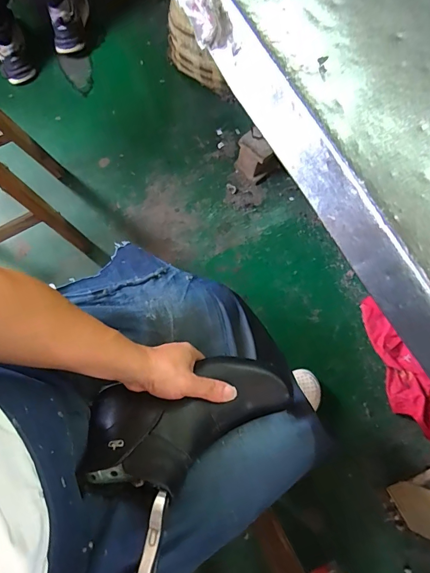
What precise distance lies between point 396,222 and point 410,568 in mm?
958

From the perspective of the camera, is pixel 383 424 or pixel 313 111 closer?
pixel 313 111

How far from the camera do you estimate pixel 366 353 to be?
3.500 feet

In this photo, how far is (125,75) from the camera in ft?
4.202

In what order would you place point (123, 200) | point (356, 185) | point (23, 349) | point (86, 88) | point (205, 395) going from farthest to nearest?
1. point (86, 88)
2. point (123, 200)
3. point (205, 395)
4. point (356, 185)
5. point (23, 349)

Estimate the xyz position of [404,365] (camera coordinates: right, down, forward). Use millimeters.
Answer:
(464, 215, 1048)

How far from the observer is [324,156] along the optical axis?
1.331 feet

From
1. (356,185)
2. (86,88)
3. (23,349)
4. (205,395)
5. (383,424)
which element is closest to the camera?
(23,349)

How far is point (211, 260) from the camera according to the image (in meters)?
1.103

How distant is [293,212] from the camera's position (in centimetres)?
118.9

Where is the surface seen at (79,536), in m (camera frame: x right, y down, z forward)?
(-0.135, 0.245, 0.323)

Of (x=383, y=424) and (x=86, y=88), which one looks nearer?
(x=383, y=424)

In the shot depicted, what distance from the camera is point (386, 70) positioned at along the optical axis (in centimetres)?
43.1

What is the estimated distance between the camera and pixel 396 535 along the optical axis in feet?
3.078

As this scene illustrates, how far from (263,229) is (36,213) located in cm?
64.3

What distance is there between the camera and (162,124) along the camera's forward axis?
4.053ft

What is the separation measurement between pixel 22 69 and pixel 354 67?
1.192 m

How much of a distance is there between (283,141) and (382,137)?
3.62 inches

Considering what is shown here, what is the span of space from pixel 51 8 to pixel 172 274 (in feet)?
3.561

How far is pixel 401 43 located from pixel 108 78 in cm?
108.2

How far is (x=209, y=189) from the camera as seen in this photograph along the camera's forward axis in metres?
1.181

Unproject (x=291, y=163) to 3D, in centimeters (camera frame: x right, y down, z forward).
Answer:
(7.1, -12.6, 42.9)

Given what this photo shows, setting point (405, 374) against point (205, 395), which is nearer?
point (205, 395)
